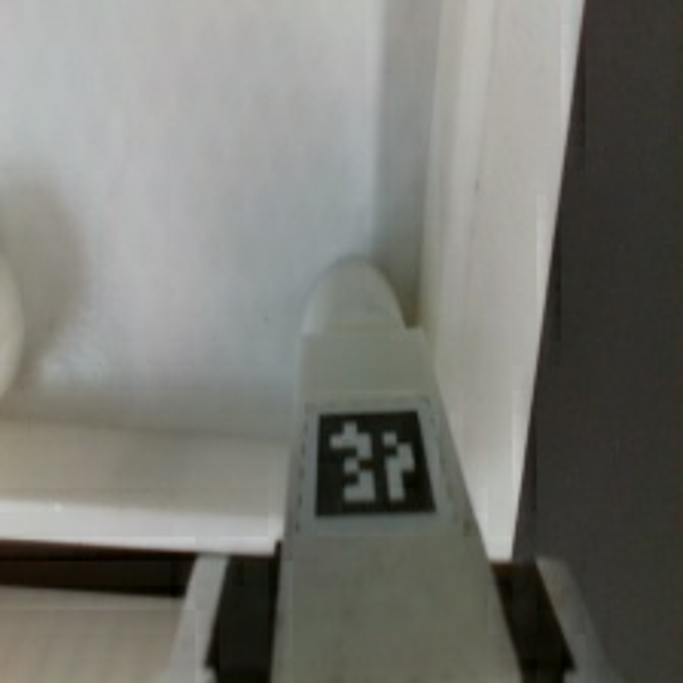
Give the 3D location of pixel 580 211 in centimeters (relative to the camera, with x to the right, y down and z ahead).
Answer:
(7.3, -2.2, 15.1)

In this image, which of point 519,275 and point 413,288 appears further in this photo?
point 413,288

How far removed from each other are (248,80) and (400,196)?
48 mm

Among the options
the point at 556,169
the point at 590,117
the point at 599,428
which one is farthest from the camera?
the point at 599,428

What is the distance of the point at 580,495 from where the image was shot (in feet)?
0.56

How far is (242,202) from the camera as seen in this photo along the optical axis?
0.14 metres

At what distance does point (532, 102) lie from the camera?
0.12 metres

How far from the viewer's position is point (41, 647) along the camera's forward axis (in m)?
0.15

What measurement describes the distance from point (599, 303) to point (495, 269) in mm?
57

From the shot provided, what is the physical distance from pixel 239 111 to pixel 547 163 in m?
0.08

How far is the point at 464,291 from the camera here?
0.12 meters

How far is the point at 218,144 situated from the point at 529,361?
3.67 inches

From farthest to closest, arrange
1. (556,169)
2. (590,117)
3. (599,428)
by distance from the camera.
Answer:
(599,428)
(590,117)
(556,169)

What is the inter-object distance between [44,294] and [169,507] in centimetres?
5.2

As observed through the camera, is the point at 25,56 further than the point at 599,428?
No

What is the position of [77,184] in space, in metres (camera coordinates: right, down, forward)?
(-0.078, -0.025, 0.140)

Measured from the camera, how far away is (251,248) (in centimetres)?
14.6

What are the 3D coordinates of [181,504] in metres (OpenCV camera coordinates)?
(-0.050, 0.029, 0.146)

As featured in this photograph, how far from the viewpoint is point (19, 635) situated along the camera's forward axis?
155mm

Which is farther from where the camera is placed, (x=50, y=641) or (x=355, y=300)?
(x=50, y=641)

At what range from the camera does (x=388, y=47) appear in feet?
0.45

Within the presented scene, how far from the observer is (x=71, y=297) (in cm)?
14.6

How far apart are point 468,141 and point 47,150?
11.6 cm
